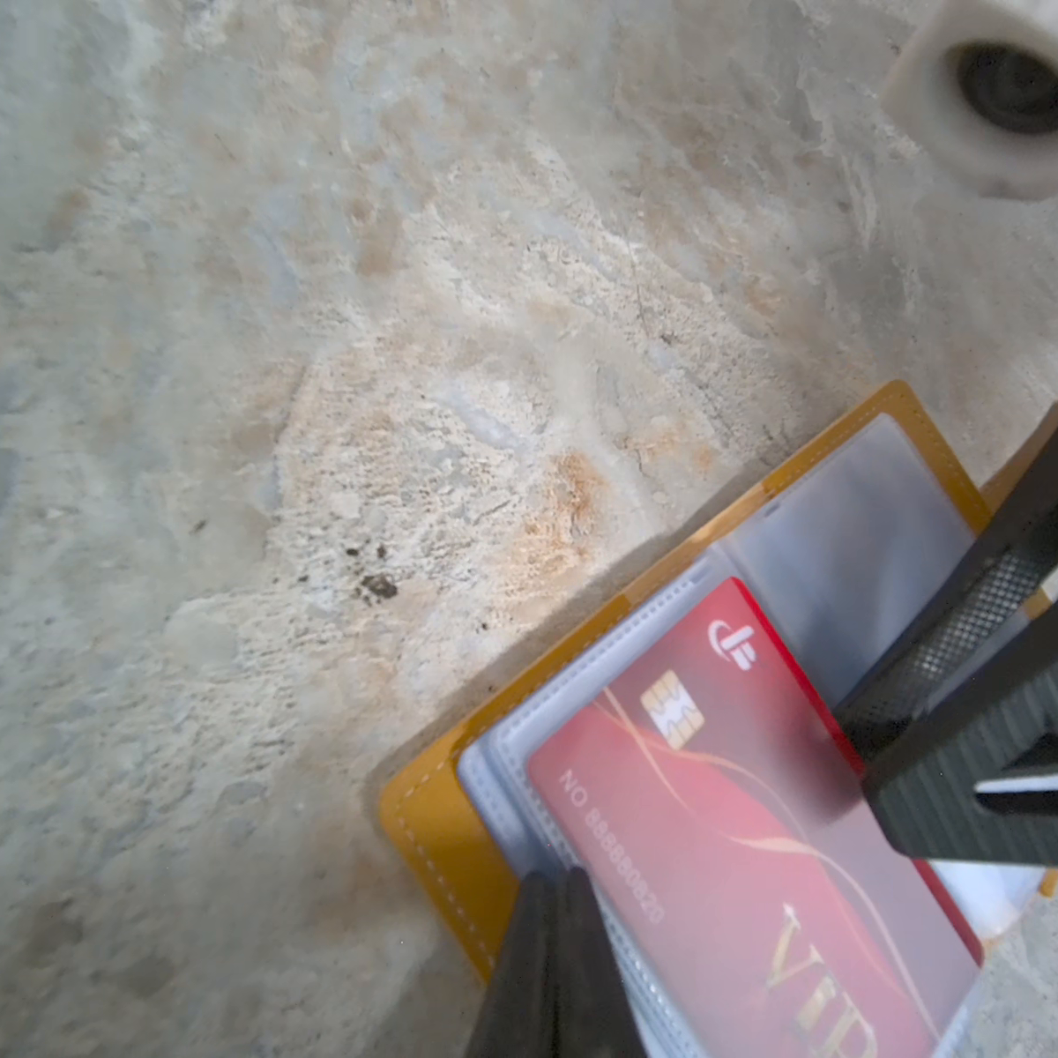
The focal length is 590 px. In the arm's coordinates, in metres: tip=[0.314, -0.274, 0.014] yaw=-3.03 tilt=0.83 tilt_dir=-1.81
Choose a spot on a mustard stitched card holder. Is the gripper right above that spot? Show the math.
Mustard stitched card holder: at (443, 826)
Where the gripper would land: (528, 894)
Offset right in the picture ≈ -0.017 m
Offset up in the picture ≈ 0.011 m
Picture right, in the arm's axes = (cos(yaw), sin(yaw)) = (cos(-3.03), sin(-3.03)) = (-0.994, -0.111)
Picture up, in the arm's axes = (-sin(yaw), cos(yaw)) = (0.111, -0.994)
Move = offset right × picture right + offset up × picture up = -0.017 × (-0.994, -0.111) + 0.011 × (0.111, -0.994) = (0.018, -0.009) m
Target = tip + move = (0.314, -0.274) + (0.018, -0.009) = (0.332, -0.283) m
Distance to move = √(0.018² + (-0.009)²) = 0.02012 m
Lined up (within 0.02 m)? 0.02012 ≥ 0.02, so no
